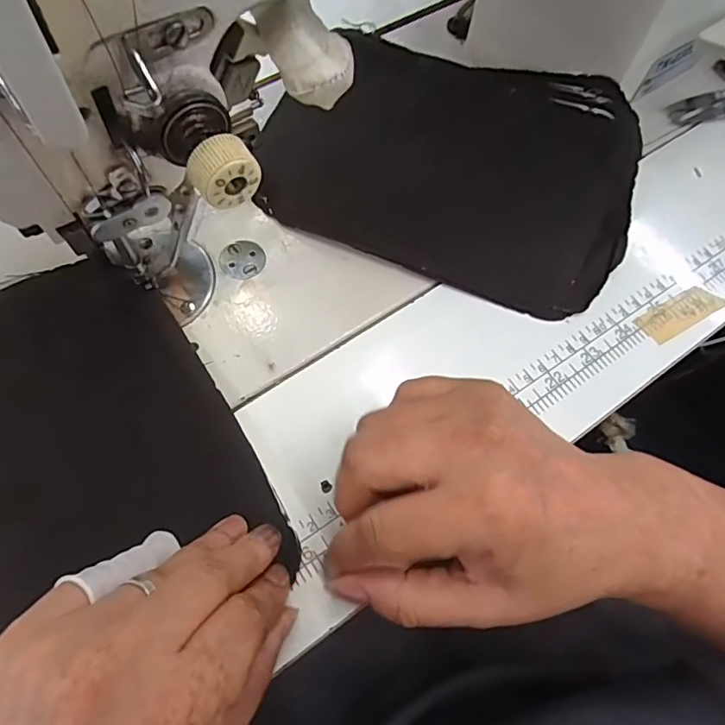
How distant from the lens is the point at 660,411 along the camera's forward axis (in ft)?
3.440

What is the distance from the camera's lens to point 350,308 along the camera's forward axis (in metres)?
0.285

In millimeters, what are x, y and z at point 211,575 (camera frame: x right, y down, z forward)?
(-51, 72, 181)

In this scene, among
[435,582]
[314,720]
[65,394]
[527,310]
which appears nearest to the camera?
[435,582]

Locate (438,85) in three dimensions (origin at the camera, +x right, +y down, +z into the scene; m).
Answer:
(0.046, -0.170, 0.329)

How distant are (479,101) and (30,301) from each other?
0.274 metres

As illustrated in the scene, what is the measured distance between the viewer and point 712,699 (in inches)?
8.61

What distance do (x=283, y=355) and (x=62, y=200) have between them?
0.120 m

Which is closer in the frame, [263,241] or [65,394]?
[65,394]

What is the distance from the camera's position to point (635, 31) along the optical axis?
0.279m

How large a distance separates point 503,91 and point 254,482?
0.265 m

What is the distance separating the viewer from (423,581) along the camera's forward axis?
8.11 inches

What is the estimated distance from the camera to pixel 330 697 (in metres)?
0.339

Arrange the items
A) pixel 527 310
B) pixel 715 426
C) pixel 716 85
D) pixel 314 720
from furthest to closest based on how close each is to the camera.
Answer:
pixel 715 426 → pixel 716 85 → pixel 314 720 → pixel 527 310

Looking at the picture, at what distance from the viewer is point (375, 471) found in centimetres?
19.8

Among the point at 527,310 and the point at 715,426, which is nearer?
the point at 527,310

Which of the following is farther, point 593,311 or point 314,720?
point 314,720

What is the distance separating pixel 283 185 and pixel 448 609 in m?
0.233

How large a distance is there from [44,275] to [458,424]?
0.728 feet

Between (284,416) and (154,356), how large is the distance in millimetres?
73

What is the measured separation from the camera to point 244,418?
10.07 inches

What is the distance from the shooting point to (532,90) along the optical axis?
0.314 meters

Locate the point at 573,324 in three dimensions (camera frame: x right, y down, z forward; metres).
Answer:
(0.112, -0.020, 0.286)
